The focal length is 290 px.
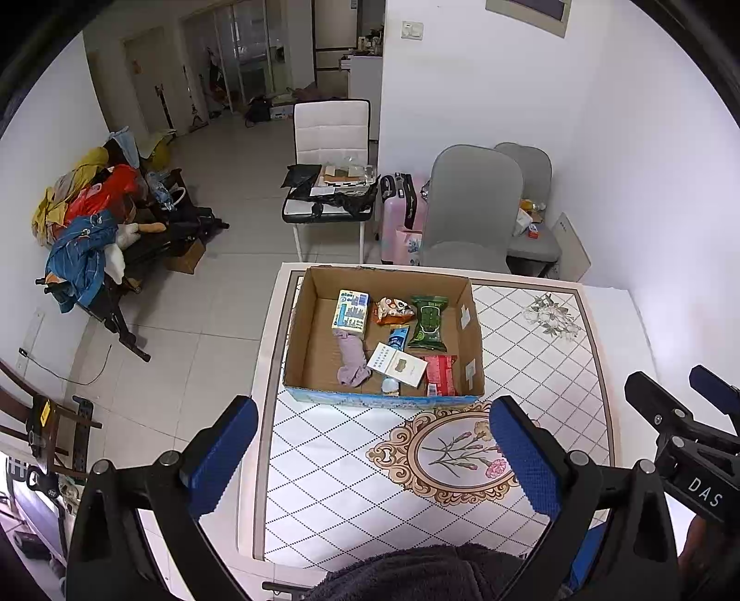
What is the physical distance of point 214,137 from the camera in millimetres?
2851

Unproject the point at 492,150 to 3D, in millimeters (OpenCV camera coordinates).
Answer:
(450, -611, 860)

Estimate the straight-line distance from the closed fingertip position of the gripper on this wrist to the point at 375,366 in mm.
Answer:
413

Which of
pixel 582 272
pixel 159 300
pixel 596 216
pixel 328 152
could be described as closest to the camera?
pixel 596 216

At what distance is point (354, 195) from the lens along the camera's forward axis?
128.5 cm

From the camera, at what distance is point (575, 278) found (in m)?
1.12

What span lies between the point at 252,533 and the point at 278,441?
0.21 m

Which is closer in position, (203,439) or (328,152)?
(203,439)

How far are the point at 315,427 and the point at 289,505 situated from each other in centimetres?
16.9

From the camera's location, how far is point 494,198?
0.99 meters

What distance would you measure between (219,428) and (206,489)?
0.077 ft

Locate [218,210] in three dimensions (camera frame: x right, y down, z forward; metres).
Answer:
(-1.264, -0.858, 1.965)

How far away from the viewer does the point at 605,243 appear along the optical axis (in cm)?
89.2

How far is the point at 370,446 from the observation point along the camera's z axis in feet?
1.63

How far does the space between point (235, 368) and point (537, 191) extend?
6.158 feet

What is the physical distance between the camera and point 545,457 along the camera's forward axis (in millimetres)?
67

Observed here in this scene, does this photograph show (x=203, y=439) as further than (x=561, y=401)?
No

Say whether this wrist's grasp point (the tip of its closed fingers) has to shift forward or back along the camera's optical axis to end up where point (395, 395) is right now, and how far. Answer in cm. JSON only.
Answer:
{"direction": "forward", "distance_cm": 39.3}

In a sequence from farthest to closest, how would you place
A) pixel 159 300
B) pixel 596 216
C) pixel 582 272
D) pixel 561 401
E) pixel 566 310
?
pixel 159 300 → pixel 582 272 → pixel 596 216 → pixel 566 310 → pixel 561 401

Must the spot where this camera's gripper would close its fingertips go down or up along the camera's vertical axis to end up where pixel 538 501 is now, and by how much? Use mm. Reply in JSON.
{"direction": "down", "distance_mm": 24}

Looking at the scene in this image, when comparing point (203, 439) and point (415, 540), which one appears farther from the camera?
point (415, 540)

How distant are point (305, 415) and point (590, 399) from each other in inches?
27.08

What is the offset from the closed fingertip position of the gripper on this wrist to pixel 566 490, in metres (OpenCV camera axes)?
(0.055, 0.015, -0.076)

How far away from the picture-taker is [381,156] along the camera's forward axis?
4.352 feet

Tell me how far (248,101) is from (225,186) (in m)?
2.41

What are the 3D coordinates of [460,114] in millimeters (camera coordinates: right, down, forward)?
(432, -975, 1078)

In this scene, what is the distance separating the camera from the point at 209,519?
88.0 centimetres
